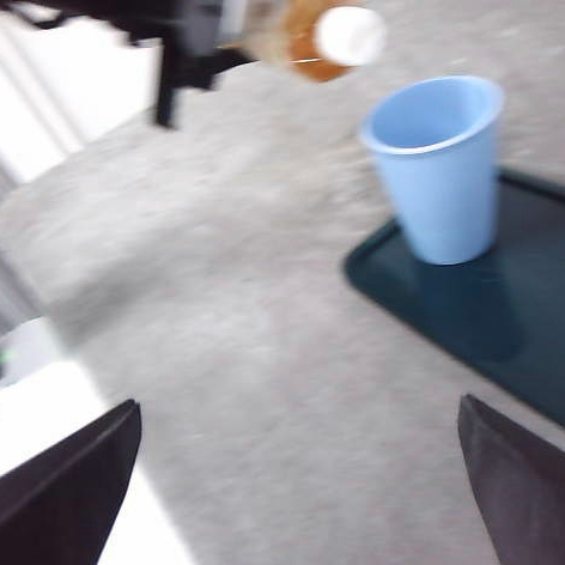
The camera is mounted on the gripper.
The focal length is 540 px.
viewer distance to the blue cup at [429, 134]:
373 millimeters.
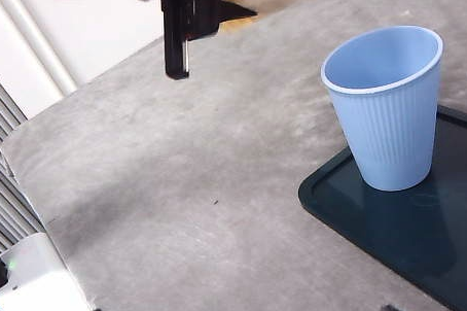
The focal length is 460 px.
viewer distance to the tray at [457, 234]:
333 millimeters.
